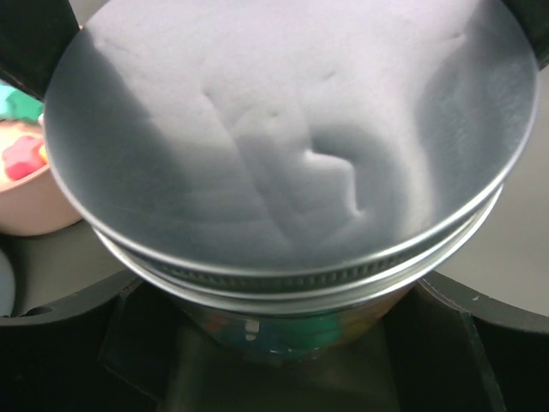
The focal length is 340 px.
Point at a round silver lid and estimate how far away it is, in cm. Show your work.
Location: (243, 136)
Edge pixels: (46, 136), (526, 136)
Span in pixels = 526 - 46 = 480 px
True span ~ 8.3 cm
Distance from the camera = focal length * true span / span in pixels = 340 * 8.3 / 480 = 5.9 cm
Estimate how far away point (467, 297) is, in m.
0.085
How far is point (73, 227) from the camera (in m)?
0.142
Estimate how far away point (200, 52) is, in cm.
6.6
